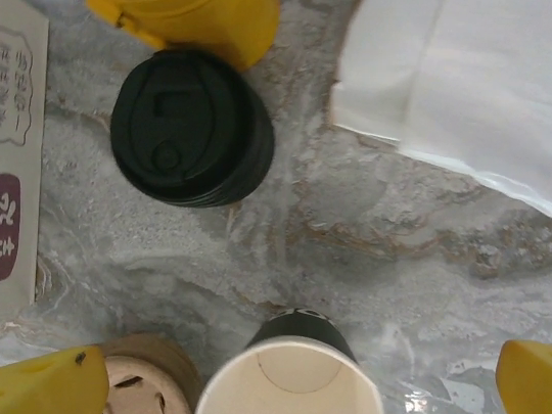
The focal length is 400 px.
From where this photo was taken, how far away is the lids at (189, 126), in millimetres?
215mm
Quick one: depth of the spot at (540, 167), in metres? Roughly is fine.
0.21m
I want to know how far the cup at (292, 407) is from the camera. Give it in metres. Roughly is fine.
0.27m
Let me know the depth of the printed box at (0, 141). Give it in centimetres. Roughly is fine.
26cm
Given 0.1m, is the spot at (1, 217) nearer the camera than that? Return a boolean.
false
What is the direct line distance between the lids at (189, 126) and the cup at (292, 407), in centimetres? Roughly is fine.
20cm
